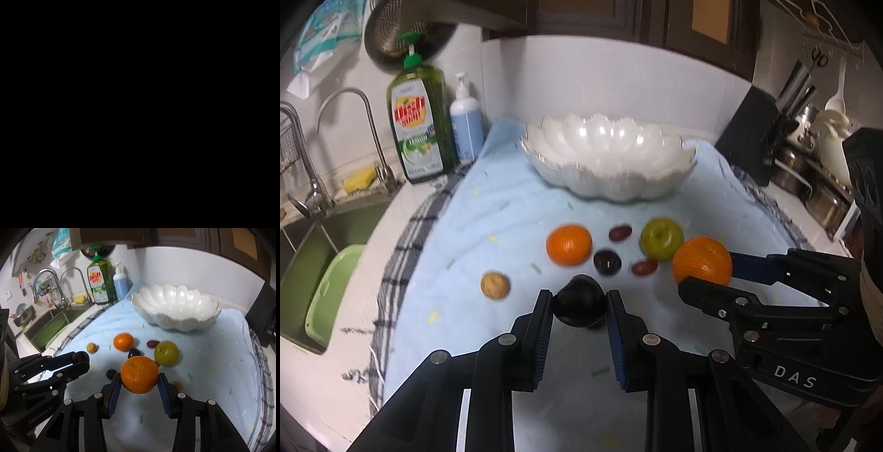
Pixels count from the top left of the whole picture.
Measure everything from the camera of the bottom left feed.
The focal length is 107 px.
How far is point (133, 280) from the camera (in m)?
0.436
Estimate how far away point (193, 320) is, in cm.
19.1
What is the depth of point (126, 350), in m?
0.239
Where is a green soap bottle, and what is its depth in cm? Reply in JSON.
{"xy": [100, 281], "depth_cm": 37.2}
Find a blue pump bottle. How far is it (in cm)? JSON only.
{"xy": [120, 284], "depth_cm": 40.2}
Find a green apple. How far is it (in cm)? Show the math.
Pixel: (166, 353)
Endpoints: (153, 353), (179, 353)
Size in the image = 179 - 153 = 26 px
Physical size ≈ 4.7 cm
Depth = focal length × physical size / size in the image = 107 × 4.7 / 26 = 19.3 cm
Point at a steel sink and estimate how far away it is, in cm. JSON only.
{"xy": [51, 324], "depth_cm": 54.0}
